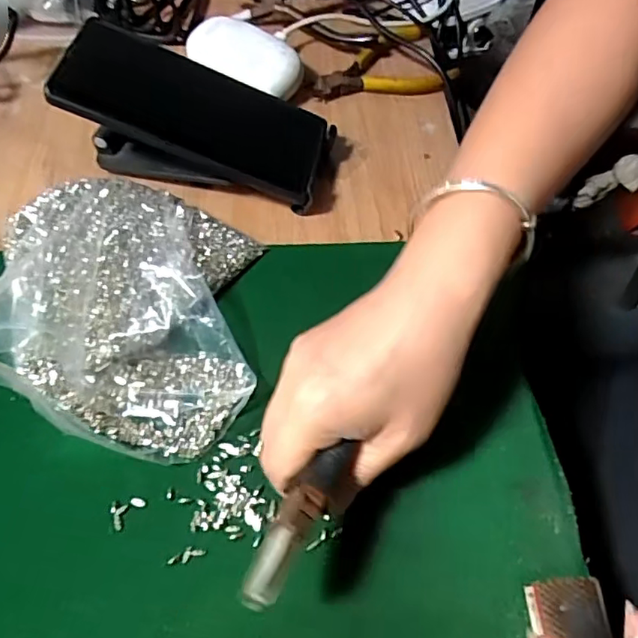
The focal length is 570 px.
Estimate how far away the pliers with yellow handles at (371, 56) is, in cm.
45.4
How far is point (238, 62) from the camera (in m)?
0.419
